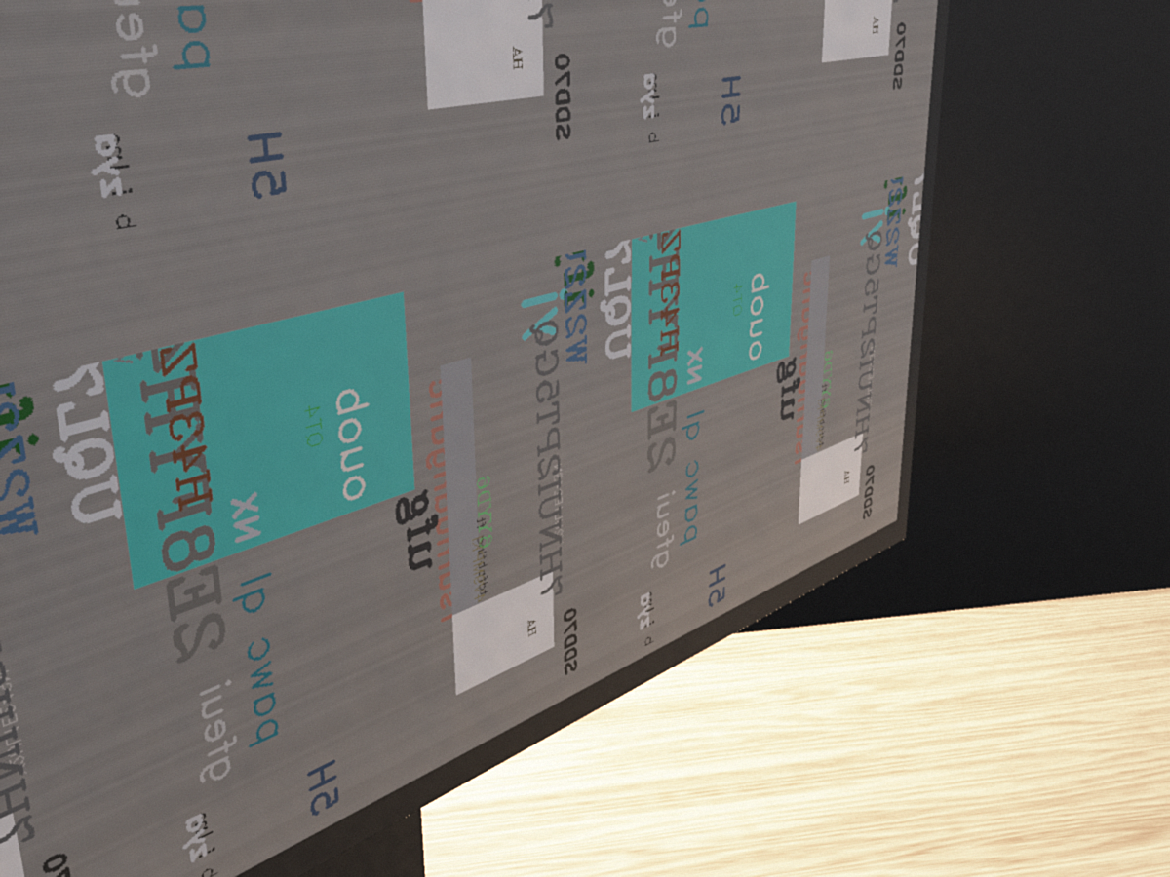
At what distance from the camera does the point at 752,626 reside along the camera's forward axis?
1039 mm

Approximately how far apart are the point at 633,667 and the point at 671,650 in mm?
19

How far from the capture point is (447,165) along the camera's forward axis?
34.2 cm

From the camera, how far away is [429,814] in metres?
0.61

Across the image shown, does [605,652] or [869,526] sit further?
[869,526]

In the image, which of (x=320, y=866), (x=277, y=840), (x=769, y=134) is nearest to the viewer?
(x=277, y=840)

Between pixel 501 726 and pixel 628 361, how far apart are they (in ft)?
0.39

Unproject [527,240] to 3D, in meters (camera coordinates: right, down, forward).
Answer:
(-0.016, -0.054, 0.369)

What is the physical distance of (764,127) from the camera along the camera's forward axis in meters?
0.43

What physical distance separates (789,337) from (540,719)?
156 mm

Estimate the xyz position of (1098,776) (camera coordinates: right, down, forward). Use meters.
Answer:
(0.241, 0.159, 0.634)

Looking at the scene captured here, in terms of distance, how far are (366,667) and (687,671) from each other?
15.21 inches

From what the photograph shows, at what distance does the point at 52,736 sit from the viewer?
0.987ft

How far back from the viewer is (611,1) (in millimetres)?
370

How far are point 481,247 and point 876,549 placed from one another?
0.854ft

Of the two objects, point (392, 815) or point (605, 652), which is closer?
point (392, 815)

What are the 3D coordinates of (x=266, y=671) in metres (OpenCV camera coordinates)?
(-0.080, 0.059, 0.340)

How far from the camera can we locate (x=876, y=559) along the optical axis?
1.04 m

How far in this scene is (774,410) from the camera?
0.47 metres

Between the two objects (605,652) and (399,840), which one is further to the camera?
(605,652)

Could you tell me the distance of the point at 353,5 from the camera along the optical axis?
31.1cm

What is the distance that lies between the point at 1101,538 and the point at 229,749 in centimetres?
89.0

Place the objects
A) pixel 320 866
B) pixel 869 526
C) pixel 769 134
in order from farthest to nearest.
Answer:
1. pixel 869 526
2. pixel 769 134
3. pixel 320 866
